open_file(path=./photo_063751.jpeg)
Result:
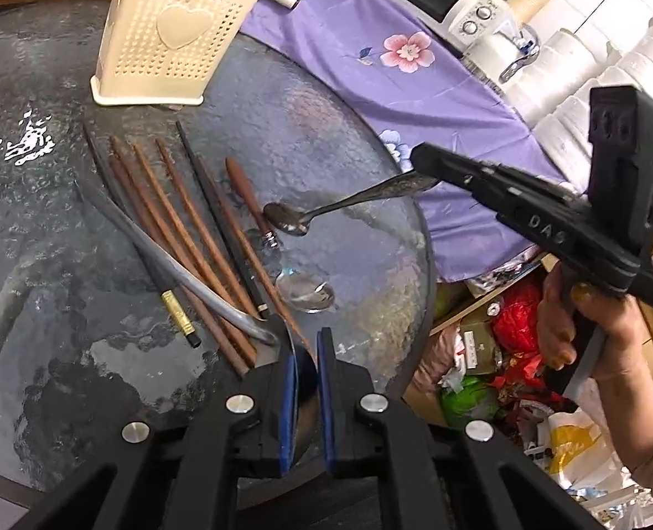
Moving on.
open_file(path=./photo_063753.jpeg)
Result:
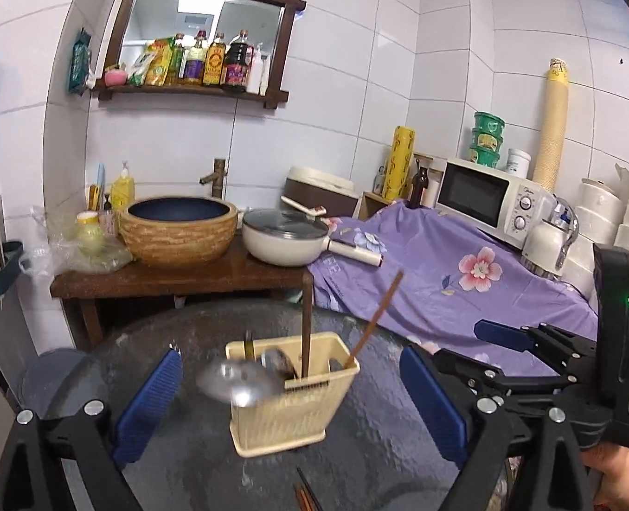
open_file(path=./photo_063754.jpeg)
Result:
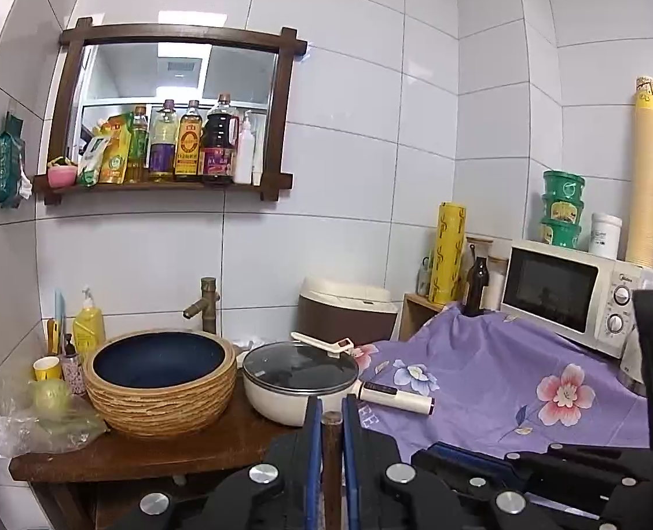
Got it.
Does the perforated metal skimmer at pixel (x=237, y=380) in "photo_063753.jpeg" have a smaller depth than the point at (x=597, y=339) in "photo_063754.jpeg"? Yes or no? yes
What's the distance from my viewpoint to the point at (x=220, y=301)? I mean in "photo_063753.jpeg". ~66.2 centimeters
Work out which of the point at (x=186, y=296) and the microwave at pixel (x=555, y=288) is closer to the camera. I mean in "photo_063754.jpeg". the microwave at pixel (x=555, y=288)
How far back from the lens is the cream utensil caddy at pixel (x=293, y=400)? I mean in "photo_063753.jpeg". ~28.6 centimeters
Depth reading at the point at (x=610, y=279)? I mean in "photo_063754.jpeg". ~70.6 centimeters
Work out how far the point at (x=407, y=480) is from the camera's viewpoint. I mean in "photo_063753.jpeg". ~30.4 centimeters
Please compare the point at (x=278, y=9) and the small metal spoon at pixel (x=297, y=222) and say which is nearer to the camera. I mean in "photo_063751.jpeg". the small metal spoon at pixel (x=297, y=222)
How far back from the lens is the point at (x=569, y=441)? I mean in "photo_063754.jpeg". ~62.2 centimeters
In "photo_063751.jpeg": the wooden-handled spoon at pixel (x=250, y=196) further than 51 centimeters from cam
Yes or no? no
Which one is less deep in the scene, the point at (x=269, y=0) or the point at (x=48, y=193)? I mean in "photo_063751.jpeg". the point at (x=48, y=193)
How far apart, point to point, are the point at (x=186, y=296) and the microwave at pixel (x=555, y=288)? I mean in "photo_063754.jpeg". ~110.9 centimeters
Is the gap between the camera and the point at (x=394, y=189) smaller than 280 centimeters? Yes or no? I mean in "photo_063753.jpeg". yes
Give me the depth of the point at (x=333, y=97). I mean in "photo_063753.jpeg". ~116.9 centimeters
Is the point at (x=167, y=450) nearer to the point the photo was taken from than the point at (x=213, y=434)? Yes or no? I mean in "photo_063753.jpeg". yes
